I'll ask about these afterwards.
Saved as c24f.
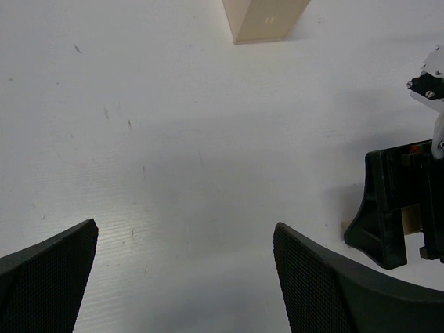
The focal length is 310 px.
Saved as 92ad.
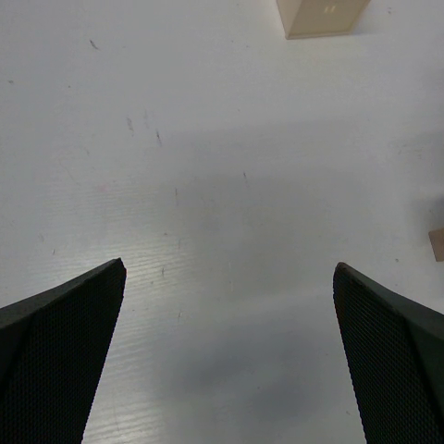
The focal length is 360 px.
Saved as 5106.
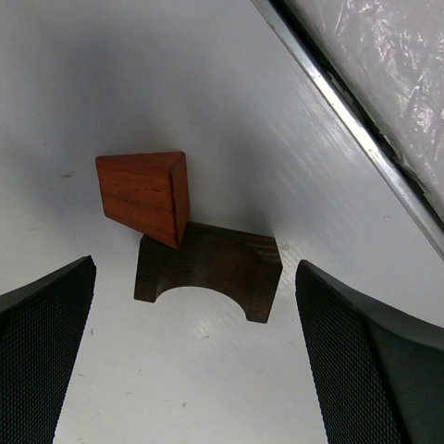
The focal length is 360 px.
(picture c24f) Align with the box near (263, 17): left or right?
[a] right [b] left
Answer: a
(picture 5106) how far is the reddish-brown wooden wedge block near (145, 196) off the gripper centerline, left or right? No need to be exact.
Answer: 19 mm left
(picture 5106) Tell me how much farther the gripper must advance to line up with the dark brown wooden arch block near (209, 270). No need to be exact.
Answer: 9 mm
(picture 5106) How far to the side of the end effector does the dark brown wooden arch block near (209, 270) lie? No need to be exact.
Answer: 7 mm right
